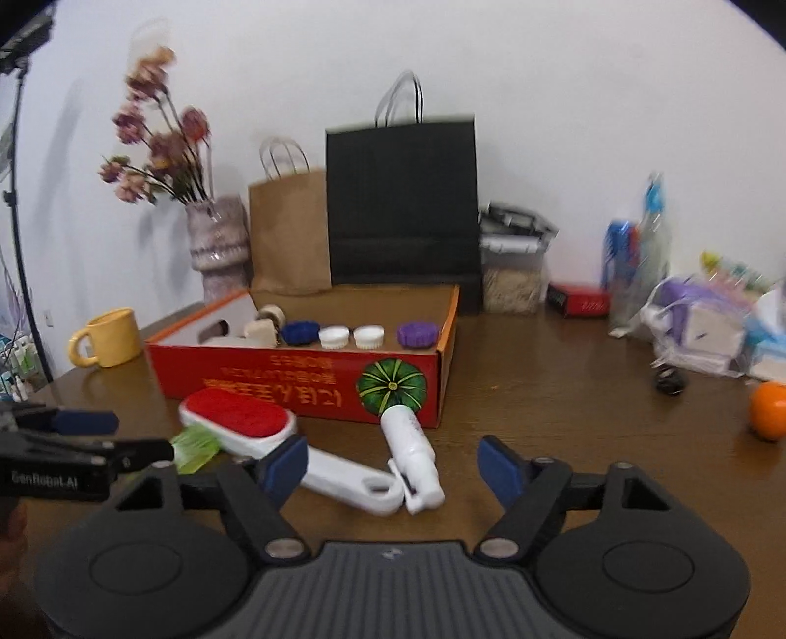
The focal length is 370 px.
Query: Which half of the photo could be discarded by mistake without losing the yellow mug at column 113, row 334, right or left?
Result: right
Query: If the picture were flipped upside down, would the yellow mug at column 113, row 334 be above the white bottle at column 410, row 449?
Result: no
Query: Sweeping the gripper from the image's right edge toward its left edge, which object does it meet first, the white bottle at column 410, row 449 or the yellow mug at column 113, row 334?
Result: the white bottle
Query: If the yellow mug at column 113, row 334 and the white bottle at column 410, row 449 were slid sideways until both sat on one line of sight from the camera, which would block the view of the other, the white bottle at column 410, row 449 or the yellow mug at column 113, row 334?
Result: the white bottle
